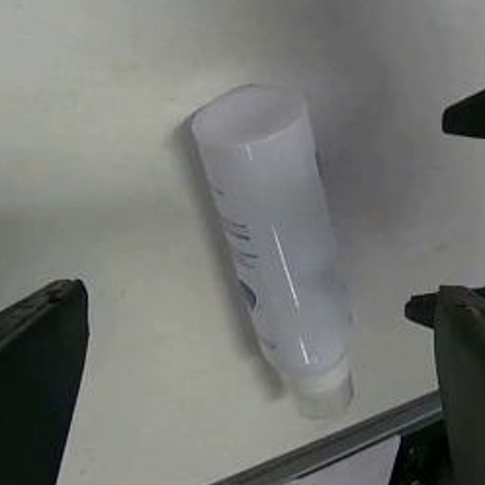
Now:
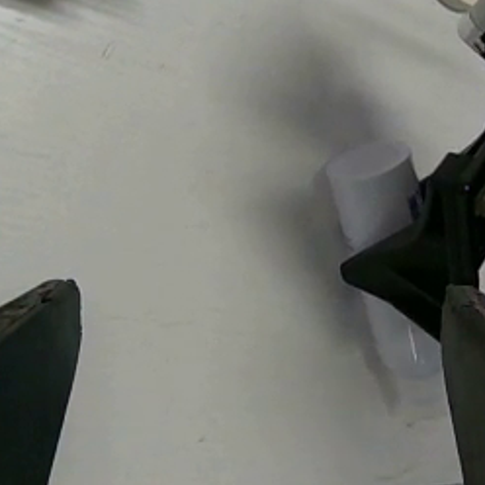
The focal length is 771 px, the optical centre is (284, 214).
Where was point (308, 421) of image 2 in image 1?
[216, 409]
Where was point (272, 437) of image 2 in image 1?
[174, 440]
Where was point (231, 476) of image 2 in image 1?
out of view
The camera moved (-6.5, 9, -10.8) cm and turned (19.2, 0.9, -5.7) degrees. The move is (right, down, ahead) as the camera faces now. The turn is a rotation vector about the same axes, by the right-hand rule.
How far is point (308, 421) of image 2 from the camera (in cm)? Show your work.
Same point in image 1: (216, 409)
Lens distortion: small
Corrected for the turn = (216, 409) rotated by (-19.2, -0.9, 5.7) degrees = (155, 712)
Disparity in y = 712 − 421 = 291 px
Pixels from centre = 712 − 214 = 498 px
Depth = (focal length × move down − pixels from centre × move ahead) ÷ disparity = (771 × 9 − 498 × (-10.8)) ÷ 291 = (6939 − (-5378.4)) ÷ 291 = 12317.4 ÷ 291 = 42.3 cm
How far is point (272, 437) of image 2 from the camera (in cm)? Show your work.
Same point in image 1: (174, 440)
Lens distortion: small
Corrected for the turn = (174, 440) rotated by (-19.2, -0.9, 5.7) degrees = (101, 749)
Disparity in y = 749 − 437 = 312 px
Pixels from centre = 749 − 214 = 535 px
Depth = (focal length × move down − pixels from centre × move ahead) ÷ disparity = (771 × 9 − 535 × (-10.8)) ÷ 312 = (6939 − (-5778)) ÷ 312 = 12717 ÷ 312 = 40.8 cm
